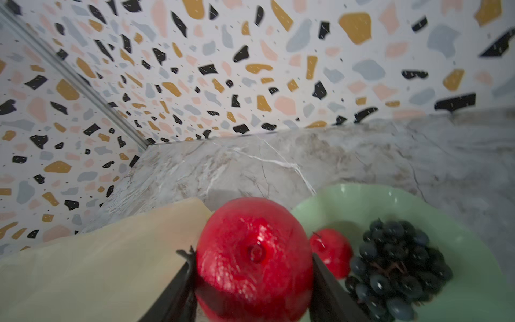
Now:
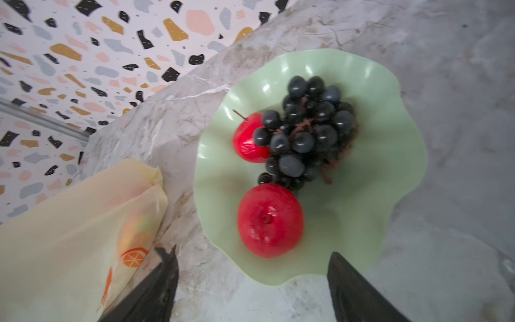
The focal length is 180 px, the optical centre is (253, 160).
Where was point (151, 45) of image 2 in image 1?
[238, 106]
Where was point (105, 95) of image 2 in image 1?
[180, 123]
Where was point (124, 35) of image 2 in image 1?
[222, 93]
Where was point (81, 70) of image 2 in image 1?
[174, 102]
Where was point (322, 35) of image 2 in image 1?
[400, 165]
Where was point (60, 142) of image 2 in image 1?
[124, 143]
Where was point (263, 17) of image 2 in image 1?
[339, 119]
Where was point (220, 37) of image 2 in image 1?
[297, 119]
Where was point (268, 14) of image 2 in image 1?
[344, 119]
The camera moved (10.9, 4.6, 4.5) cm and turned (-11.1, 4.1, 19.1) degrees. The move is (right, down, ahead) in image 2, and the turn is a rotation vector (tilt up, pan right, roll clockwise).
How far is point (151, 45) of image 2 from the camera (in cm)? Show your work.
Match in image 1: (238, 106)
Lens distortion: small, but non-square pixels can throw off triangulation
Estimated depth ≈ 44.1 cm
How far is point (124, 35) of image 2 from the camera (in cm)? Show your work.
Match in image 1: (222, 93)
Lens distortion: small, but non-square pixels can throw off triangulation
Estimated depth ≈ 41.9 cm
